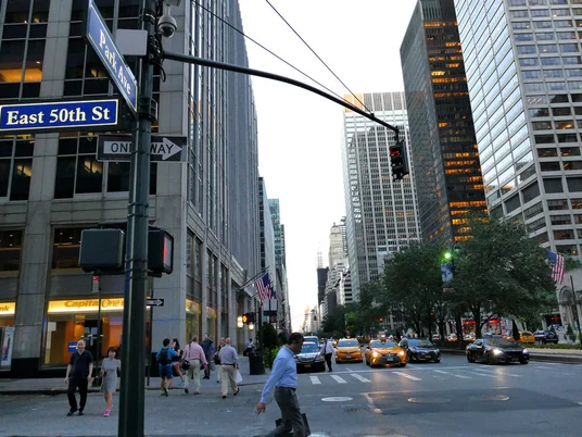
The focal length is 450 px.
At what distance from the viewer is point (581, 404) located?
32.1ft

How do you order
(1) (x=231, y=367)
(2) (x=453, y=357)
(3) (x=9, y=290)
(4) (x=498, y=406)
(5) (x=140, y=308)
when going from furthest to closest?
(2) (x=453, y=357) → (3) (x=9, y=290) → (1) (x=231, y=367) → (4) (x=498, y=406) → (5) (x=140, y=308)

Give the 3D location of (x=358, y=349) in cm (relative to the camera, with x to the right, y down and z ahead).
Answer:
(451, 870, 3018)

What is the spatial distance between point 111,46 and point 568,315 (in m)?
83.6

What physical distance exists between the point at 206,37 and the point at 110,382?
30.1 meters

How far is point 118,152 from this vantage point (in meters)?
5.76

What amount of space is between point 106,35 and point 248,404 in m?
10.3

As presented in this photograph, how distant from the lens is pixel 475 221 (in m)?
38.0

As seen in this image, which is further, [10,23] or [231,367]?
[10,23]

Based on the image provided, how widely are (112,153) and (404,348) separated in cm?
2681

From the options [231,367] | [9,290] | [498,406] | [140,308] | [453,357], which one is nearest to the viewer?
[140,308]

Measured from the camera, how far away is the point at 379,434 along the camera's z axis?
7.77m

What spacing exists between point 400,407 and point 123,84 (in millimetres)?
9077

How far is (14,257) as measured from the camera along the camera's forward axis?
2504 cm

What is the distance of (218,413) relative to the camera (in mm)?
10992

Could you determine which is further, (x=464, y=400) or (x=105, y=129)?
(x=464, y=400)

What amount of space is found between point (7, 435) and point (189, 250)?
19107 mm

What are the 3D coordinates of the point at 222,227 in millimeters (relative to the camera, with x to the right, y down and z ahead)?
(-6081, 813, 40233)

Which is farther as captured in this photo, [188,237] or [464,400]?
[188,237]

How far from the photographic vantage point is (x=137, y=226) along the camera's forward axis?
202 inches

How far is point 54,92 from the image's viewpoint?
26718mm

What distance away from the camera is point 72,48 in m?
27.6

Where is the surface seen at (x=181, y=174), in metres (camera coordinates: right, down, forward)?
(-6.05, -2.44, 25.32)
